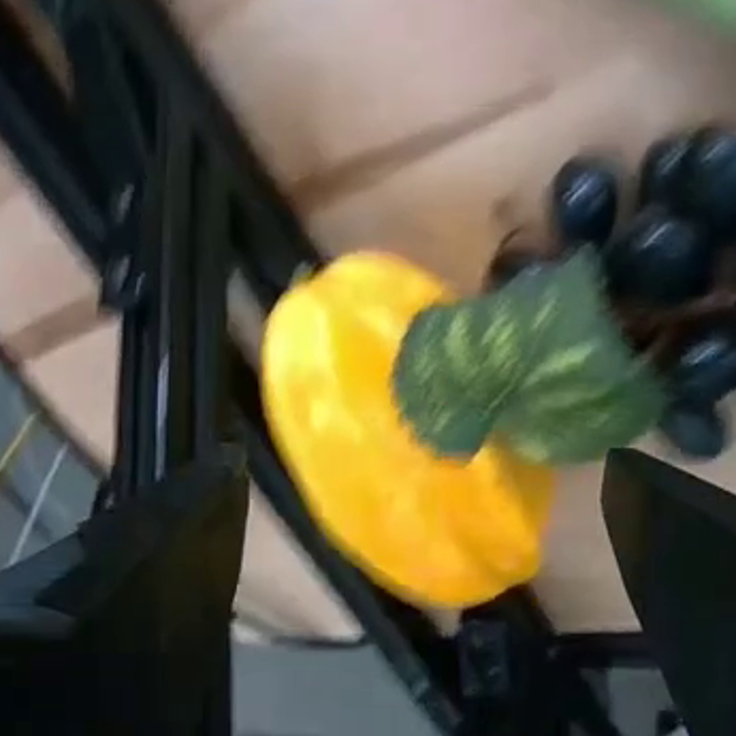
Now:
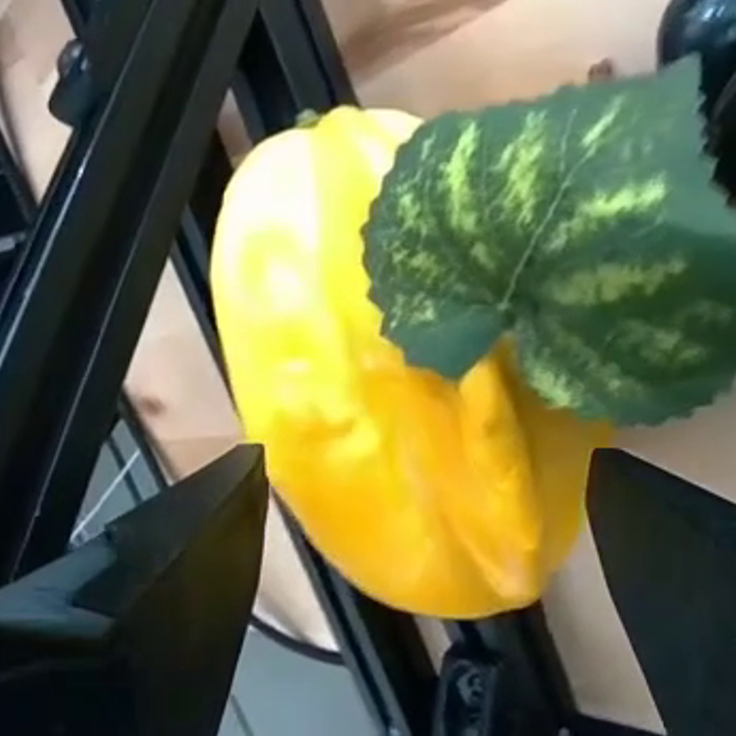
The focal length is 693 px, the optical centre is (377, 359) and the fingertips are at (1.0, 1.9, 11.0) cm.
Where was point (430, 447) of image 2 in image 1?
[456, 500]
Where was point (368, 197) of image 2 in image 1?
[386, 352]
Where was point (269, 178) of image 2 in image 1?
[294, 333]
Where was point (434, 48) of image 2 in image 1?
[369, 191]
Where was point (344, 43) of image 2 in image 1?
[292, 190]
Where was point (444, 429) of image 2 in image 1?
[465, 488]
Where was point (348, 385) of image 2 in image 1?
[384, 469]
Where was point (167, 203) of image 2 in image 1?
[212, 354]
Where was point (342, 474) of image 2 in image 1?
[391, 525]
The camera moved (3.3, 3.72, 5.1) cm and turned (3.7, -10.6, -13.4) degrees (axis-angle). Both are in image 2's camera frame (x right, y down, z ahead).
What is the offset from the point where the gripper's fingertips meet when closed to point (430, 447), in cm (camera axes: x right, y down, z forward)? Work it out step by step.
Same point in image 1: (456, 500)
Lens distortion: small
Corrected for the turn = (456, 500) rotated by (-3.7, 10.6, 13.4) degrees = (549, 584)
Shift in y = 584 - 447 = 137 px
Pixels from centre = 584 - 359 = 225 px
Depth = (focal length · move down - pixels from centre · move ahead) / shift = (693 · 3.72 - 225 · 5.1) / 137 = (2577.96 - 1147.5) / 137 = 1430.46 / 137 = 10.4 cm
Right of the camera = (x - centre x) · depth / focal length = (430 - 377) · 10.4 / 693 = 0.8 cm
Down from the camera = (y - centre y) · depth / focal length = (447 - 359) · 10.4 / 693 = 1.3 cm
Offset = (right, down, depth) - fingertips = (0.8, 1.3, 10.4) - (1.0, 1.9, 11.0) = (-0.2, -0.6, -0.6) cm
If I closed now, would that point be between the fingertips? yes
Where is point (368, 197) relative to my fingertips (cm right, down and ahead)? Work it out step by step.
Same point in image 1: (386, 352)
Lens distortion: small
Corrected for the turn = (386, 352) rotated by (-3.7, 10.6, 13.4) degrees = (511, 414)
Shift in y = 414 - 197 = 217 px
Pixels from centre = 414 - 359 = 55 px
Depth = (focal length · move down - pixels from centre · move ahead) / shift = (693 · 3.72 - 55 · 5.1) / 217 = (2577.96 - 280.5) / 217 = 2297.46 / 217 = 10.6 cm
Right of the camera = (x - centre x) · depth / focal length = (368 - 377) · 10.6 / 693 = -0.1 cm
Down from the camera = (y - centre y) · depth / focal length = (197 - 359) · 10.6 / 693 = -2.5 cm
Offset = (right, down, depth) - fingertips = (-0.1, -2.5, 10.6) - (1.0, 1.9, 11.0) = (-1.1, -4.4, -0.4) cm
If I closed now, would that point be between the fingertips? no
